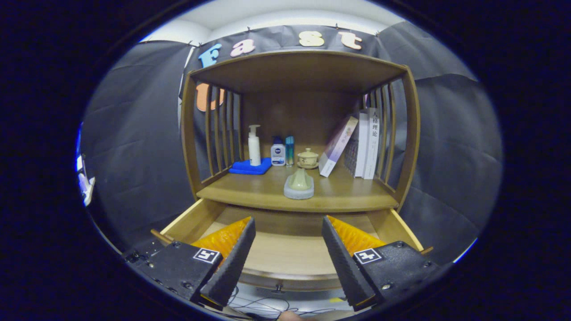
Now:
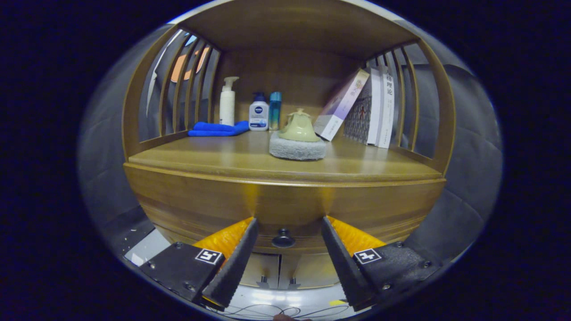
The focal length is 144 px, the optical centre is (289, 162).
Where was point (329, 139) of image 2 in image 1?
[326, 176]
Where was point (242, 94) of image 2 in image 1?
[264, 136]
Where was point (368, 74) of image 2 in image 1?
[357, 120]
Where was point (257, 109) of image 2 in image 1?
[276, 151]
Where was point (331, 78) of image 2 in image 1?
[333, 115]
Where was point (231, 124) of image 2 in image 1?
[258, 163]
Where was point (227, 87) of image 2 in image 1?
[252, 134]
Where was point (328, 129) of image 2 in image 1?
[325, 169]
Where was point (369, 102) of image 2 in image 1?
[357, 145]
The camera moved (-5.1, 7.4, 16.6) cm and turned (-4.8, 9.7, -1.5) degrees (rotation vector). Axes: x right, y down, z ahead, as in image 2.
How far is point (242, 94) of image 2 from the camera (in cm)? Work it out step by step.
In image 1: (264, 136)
Lens distortion: too large to triangulate
Depth by eye ≈ 40.3 cm
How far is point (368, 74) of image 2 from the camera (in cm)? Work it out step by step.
In image 1: (357, 120)
Lens distortion: too large to triangulate
Depth by eye ≈ 24.6 cm
